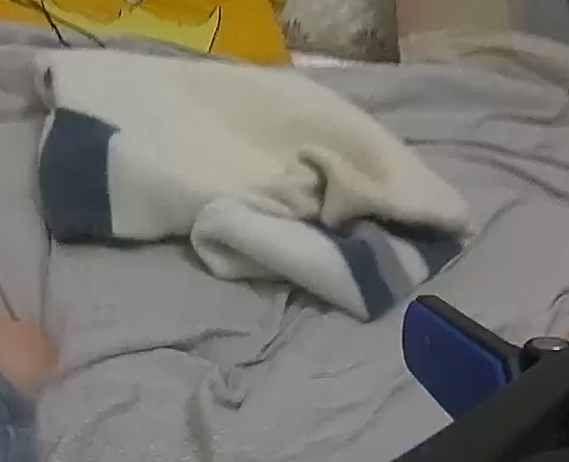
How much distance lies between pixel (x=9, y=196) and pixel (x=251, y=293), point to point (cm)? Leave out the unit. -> 29.3
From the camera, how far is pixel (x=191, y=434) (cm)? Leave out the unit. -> 47.2
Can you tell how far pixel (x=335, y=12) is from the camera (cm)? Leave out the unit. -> 138.5
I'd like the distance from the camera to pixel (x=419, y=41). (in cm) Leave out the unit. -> 124.6
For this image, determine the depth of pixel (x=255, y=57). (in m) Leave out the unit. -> 1.103
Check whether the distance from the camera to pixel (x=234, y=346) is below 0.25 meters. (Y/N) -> N.
